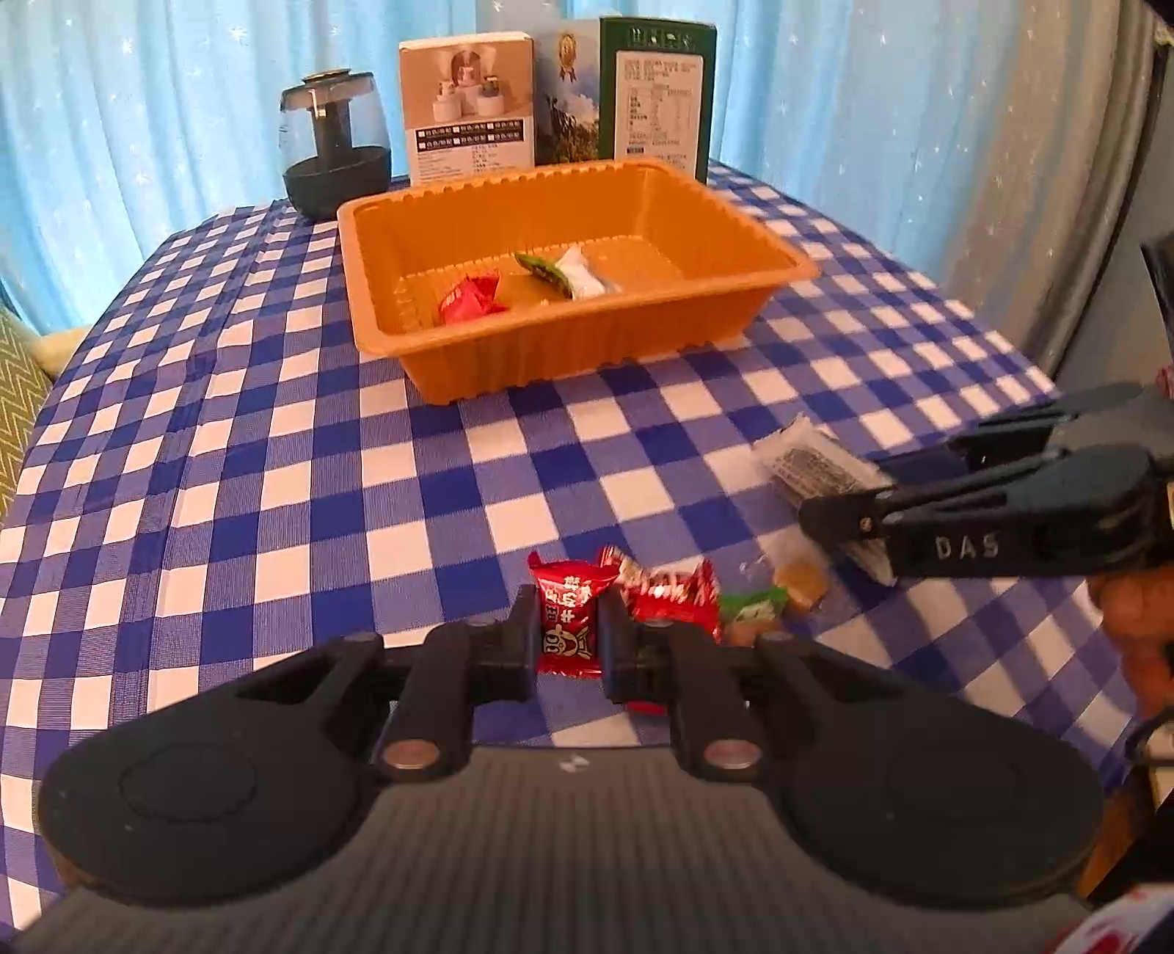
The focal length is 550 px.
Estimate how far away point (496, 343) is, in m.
0.270
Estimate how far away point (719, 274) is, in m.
0.377
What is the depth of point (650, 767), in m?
0.058
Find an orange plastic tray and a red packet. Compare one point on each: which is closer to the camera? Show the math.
Orange plastic tray: at (695, 286), depth ≈ 28.0 cm
Red packet: at (569, 584), depth ≈ 14.5 cm
Depths: 14.5 < 28.0
Closer: red packet
